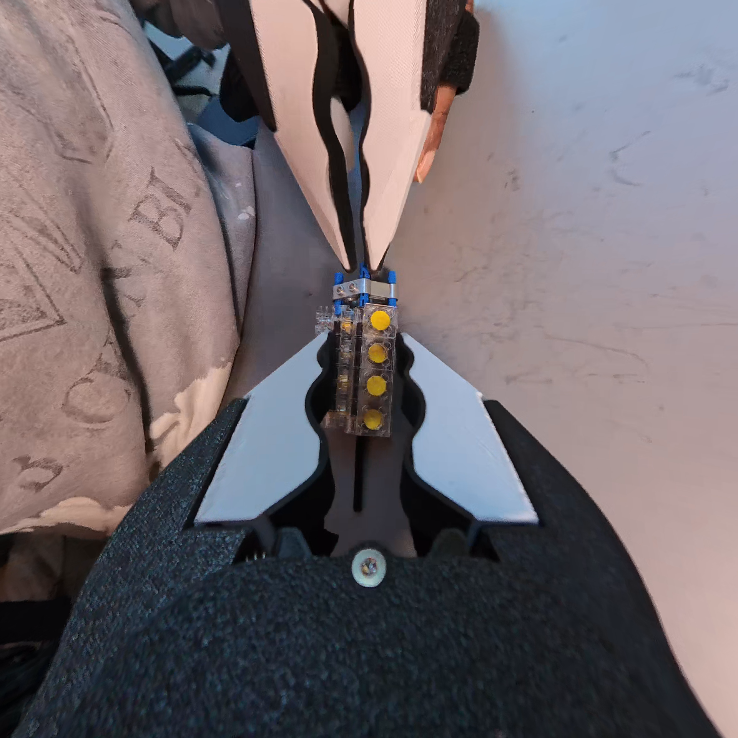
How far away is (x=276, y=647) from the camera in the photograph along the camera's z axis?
0.043 meters

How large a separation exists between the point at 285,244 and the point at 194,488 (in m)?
0.204

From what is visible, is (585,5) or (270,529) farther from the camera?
(585,5)

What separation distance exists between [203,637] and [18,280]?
0.195 meters

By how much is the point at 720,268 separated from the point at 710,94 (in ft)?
0.226

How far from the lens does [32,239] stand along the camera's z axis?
0.495 ft

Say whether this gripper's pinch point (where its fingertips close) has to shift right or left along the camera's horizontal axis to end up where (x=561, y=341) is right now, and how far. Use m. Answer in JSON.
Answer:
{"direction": "right", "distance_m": 0.082}

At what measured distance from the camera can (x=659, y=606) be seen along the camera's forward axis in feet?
0.349

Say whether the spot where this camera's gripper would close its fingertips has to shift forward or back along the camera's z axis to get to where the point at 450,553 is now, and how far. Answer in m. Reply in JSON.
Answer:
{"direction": "back", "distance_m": 0.096}

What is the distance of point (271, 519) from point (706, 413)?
144mm

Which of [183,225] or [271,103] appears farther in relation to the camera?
[183,225]

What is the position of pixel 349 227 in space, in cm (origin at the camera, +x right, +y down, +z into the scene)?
(-0.9, -6.9, 15.2)

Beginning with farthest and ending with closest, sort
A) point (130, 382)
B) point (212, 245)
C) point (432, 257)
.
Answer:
point (212, 245) → point (130, 382) → point (432, 257)

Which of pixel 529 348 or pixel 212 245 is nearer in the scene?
pixel 529 348

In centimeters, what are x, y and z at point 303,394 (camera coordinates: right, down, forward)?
(-2.0, 0.8, 9.6)

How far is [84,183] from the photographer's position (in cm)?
16.9

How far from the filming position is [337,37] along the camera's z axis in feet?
0.427

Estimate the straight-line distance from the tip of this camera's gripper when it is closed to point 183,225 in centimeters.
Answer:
15.6

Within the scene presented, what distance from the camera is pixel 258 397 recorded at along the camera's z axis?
0.314ft

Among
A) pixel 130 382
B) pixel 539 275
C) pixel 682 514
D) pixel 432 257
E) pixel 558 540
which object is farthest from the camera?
pixel 130 382

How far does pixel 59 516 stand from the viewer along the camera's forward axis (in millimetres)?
212

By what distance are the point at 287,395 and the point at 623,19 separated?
0.215 meters

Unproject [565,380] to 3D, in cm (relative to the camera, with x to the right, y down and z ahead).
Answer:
(8.2, 0.5, 13.0)

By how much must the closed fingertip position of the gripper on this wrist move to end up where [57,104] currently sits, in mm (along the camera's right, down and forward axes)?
(-160, -121, 6)

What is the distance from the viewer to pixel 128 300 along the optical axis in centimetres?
19.1

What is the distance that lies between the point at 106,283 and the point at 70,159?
0.063 metres

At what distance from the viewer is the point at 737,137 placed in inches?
4.40
